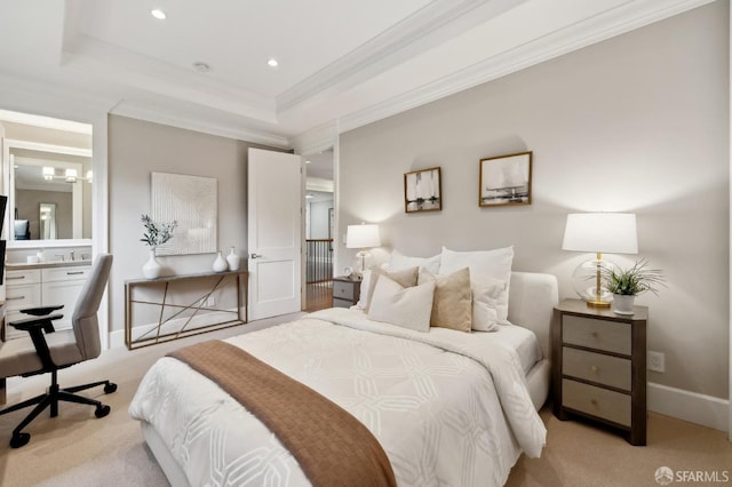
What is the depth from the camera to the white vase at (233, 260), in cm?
435.7
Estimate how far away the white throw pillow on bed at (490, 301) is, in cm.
227.0
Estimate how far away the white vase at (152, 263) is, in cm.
374.0
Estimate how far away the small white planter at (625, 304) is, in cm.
197.9
